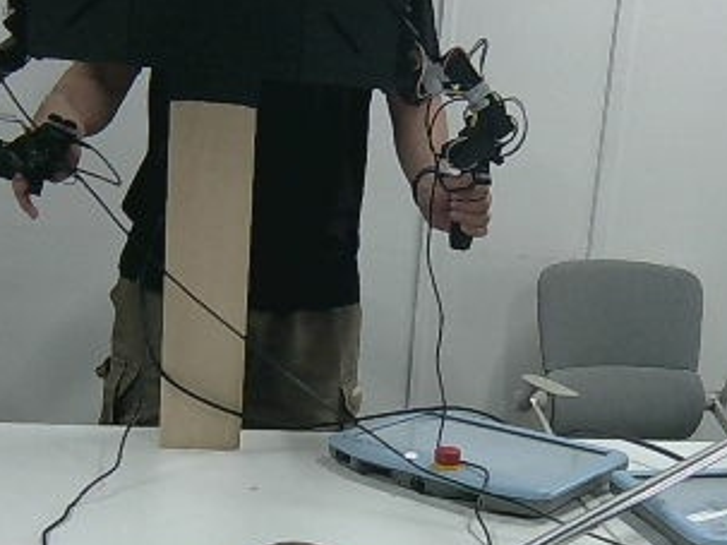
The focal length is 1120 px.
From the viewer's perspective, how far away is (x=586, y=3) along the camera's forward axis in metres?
2.648

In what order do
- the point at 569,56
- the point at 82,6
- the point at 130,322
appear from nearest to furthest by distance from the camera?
the point at 82,6 < the point at 130,322 < the point at 569,56

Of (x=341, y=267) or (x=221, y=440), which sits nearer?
(x=221, y=440)

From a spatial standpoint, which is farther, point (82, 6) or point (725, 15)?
point (725, 15)

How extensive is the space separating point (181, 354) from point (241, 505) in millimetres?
241

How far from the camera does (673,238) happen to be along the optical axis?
2766 mm

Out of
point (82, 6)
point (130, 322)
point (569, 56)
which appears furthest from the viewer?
point (569, 56)

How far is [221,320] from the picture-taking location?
1296mm

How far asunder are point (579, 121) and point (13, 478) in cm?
185.1

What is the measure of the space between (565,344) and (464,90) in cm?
133.4

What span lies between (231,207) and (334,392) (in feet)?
1.714

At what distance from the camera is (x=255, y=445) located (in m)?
1.339

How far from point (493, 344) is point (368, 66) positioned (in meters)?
1.535

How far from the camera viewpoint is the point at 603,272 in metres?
2.561

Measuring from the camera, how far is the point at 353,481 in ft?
4.015

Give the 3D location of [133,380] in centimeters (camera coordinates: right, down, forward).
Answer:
(-34.1, 16.1, 166.3)

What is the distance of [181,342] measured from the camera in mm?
1293

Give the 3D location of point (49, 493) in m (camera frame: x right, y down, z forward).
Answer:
(-0.314, 0.221, 1.115)

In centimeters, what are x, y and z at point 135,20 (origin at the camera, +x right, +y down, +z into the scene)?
(-24.3, -26.8, 124.3)

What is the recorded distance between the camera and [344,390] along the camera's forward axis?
5.690ft

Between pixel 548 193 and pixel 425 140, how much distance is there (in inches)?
47.60

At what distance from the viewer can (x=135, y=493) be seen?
3.712ft
